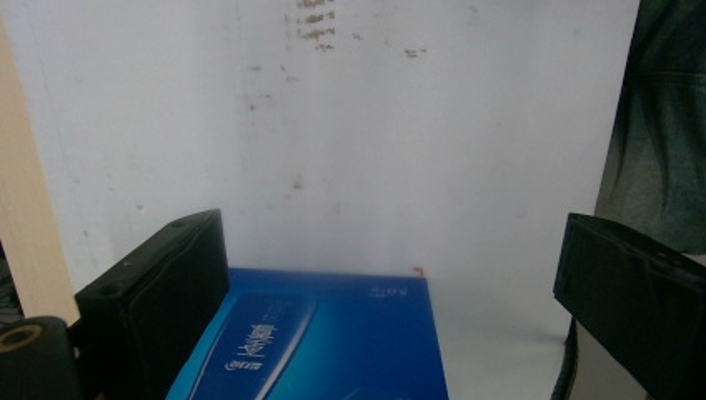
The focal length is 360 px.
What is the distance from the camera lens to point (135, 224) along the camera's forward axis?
1.138 ft

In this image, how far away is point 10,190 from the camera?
0.36 meters

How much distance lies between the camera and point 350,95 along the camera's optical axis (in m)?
0.29

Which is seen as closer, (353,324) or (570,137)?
(353,324)

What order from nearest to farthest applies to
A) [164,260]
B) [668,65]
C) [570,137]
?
[164,260]
[570,137]
[668,65]

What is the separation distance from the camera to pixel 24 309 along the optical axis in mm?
414

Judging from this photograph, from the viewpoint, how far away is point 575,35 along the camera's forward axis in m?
0.27

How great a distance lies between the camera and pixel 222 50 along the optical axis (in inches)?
11.56

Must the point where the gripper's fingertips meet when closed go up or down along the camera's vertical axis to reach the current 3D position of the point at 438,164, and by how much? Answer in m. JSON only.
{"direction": "up", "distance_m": 0.038}

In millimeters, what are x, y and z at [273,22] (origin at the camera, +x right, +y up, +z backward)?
(-63, 140, -284)

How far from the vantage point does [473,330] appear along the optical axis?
1.151 feet

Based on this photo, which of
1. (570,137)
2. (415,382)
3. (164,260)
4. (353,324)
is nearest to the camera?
(164,260)

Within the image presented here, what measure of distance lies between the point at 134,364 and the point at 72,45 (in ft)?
1.15

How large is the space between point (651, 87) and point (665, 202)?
13.0cm

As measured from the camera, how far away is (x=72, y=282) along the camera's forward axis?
0.37 meters

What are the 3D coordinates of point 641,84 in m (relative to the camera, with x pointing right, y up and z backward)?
(0.333, 0.134, -0.414)

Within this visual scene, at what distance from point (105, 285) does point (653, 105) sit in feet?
1.71

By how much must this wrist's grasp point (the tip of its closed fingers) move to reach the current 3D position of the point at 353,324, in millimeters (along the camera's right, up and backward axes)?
(-9, -84, -154)

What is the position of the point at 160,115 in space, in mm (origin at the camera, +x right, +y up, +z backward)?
(-168, 74, -313)

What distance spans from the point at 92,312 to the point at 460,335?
34.8cm

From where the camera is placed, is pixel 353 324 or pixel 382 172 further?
pixel 382 172

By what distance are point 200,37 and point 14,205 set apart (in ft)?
0.90

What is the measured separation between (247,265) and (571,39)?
335 millimetres

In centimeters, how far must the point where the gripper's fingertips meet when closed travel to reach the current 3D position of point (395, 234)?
21.7

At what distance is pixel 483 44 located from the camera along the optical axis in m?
0.28

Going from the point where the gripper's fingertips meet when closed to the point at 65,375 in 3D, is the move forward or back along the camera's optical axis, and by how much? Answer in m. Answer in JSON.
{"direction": "back", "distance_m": 0.063}

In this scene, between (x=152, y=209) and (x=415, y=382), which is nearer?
(x=415, y=382)
